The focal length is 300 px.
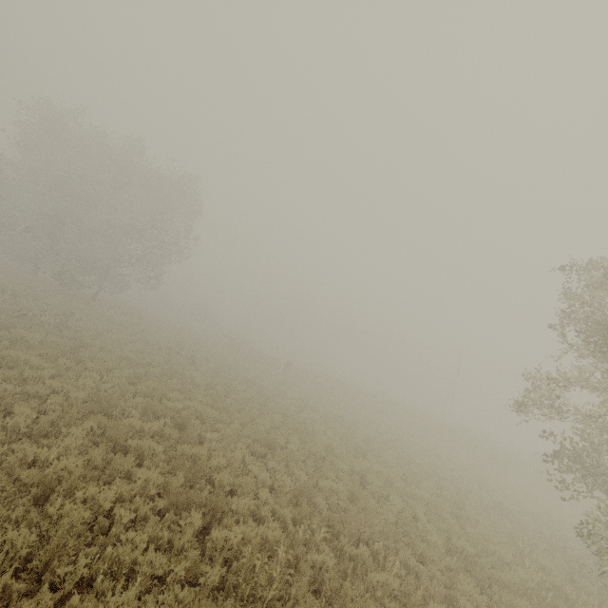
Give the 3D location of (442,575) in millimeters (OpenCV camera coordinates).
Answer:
(3783, 7423, 8320)

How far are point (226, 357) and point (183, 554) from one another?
25077mm

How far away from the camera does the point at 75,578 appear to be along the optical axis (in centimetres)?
444

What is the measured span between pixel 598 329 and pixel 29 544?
13619mm

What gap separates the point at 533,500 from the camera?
19922 millimetres

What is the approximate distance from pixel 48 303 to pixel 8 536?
2311 centimetres

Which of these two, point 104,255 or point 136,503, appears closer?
point 136,503

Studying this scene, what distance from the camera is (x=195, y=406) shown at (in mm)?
12664

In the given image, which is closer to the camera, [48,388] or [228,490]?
[228,490]

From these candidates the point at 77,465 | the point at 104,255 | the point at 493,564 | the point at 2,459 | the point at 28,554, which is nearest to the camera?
the point at 28,554

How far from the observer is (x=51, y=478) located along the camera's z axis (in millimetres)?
5879

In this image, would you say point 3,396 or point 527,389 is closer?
point 3,396

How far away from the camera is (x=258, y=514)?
7633mm

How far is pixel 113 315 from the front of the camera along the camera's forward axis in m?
26.6

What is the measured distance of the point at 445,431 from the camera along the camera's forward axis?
104ft

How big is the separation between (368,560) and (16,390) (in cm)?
1032

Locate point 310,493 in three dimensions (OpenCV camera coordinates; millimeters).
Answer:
(188, 5762, 9242)

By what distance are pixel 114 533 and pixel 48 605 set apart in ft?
5.83

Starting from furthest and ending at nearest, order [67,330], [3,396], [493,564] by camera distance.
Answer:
[67,330] > [493,564] > [3,396]

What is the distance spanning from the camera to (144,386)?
1291 centimetres

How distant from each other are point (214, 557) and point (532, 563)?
10524 mm

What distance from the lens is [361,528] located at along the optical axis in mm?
8062
